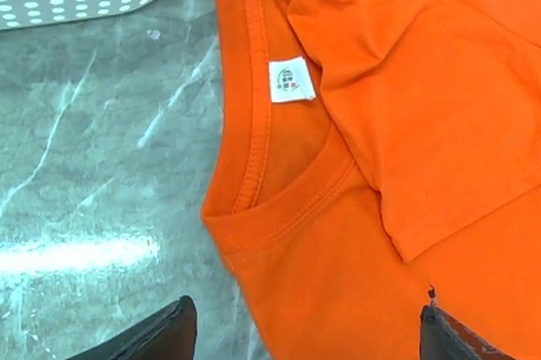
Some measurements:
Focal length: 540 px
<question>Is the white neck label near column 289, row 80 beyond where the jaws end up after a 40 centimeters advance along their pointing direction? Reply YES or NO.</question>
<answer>NO.</answer>
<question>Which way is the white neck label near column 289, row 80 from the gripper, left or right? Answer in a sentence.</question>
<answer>Horizontally, the white neck label near column 289, row 80 is offset from the gripper to the left.</answer>
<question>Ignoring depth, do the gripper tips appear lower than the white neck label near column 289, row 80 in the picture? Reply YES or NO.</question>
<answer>YES.</answer>
